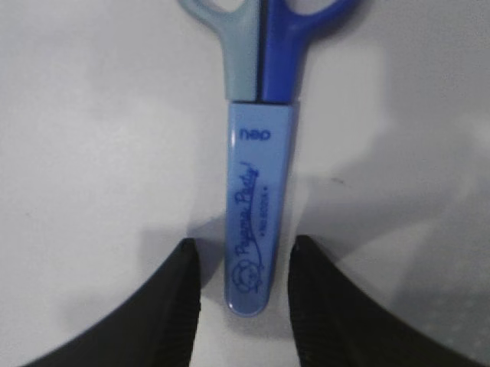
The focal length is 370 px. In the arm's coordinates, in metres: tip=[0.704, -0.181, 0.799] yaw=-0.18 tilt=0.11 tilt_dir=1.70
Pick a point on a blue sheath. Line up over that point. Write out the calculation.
Blue sheath: pixel (261, 128)
Spot straight below the gripper: (243, 248)
Offset right in the image ≈ 0.005 m
Offset up in the image ≈ 0.041 m
Image right, in the arm's axes = (cos(yaw), sin(yaw)) = (cos(-0.18), sin(-0.18)) = (0.984, -0.179)
Image up, in the arm's axes = (-sin(yaw), cos(yaw)) = (0.179, 0.984)
Move = offset right * image right + offset up * image up = 0.005 * (0.984, -0.179) + 0.041 * (0.179, 0.984) = (0.012, 0.039) m
Goal = tip + move = (0.704, -0.181) + (0.012, 0.039) = (0.716, -0.142) m
Length of the move = sqrt(0.012^2 + 0.039^2) = 0.041 m
Already lined up (within 0.02 m)? 0.041 >= 0.02, so no
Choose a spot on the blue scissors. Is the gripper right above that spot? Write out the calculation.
Blue scissors: pixel (264, 37)
Spot straight below the gripper: (243, 248)
Offset right in the image ≈ 0.006 m
Offset up in the image ≈ 0.064 m
Image right, in the arm's axes = (cos(yaw), sin(yaw)) = (cos(-0.18), sin(-0.18)) = (0.984, -0.179)
Image up, in the arm's axes = (-sin(yaw), cos(yaw)) = (0.179, 0.984)
Move = offset right * image right + offset up * image up = 0.006 * (0.984, -0.179) + 0.064 * (0.179, 0.984) = (0.017, 0.062) m
Goal = tip + move = (0.704, -0.181) + (0.017, 0.062) = (0.721, -0.119) m
Length of the move = sqrt(0.017^2 + 0.062^2) = 0.064 m
Lined up (within 0.02 m)? 0.064 >= 0.02, so no
